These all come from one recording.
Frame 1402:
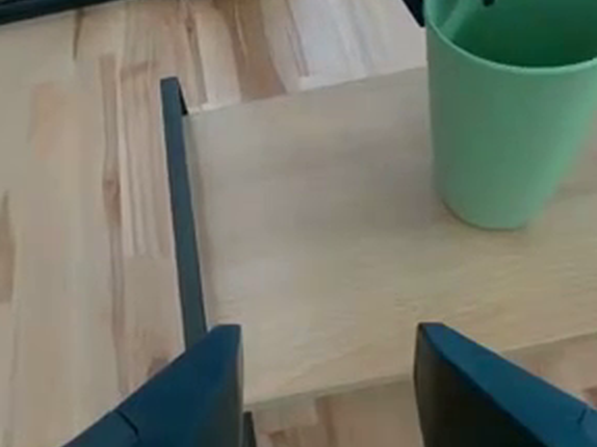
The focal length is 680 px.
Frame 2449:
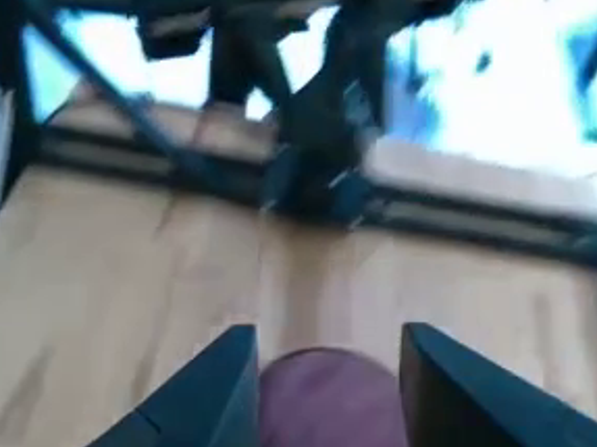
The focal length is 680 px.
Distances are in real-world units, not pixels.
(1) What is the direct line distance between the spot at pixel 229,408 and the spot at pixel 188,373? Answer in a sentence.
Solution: Measured in 3D, the distance from the spot at pixel 229,408 to the spot at pixel 188,373 is 1.1cm.
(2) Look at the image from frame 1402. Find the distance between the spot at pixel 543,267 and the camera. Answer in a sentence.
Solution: The spot at pixel 543,267 is at a depth of 35.5cm.
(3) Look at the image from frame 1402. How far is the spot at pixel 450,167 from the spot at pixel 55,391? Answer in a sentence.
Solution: The spot at pixel 450,167 and the spot at pixel 55,391 are 34.0cm apart.
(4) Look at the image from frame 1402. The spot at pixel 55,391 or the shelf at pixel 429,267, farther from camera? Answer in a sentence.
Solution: Given the spot at pixel 55,391 and the shelf at pixel 429,267, the farther one from the lens is the spot at pixel 55,391.
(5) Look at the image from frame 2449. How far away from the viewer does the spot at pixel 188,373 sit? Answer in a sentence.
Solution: Seen from the camera, the spot at pixel 188,373 lies at a depth of 8.2cm.
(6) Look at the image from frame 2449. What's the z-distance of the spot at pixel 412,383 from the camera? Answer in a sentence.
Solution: The camera sees the spot at pixel 412,383 at a depth of 10.1cm.
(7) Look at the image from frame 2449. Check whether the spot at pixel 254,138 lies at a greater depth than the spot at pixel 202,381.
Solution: yes
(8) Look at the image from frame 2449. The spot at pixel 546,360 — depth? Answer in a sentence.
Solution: The distance between the lens and the spot at pixel 546,360 is 74.7cm.
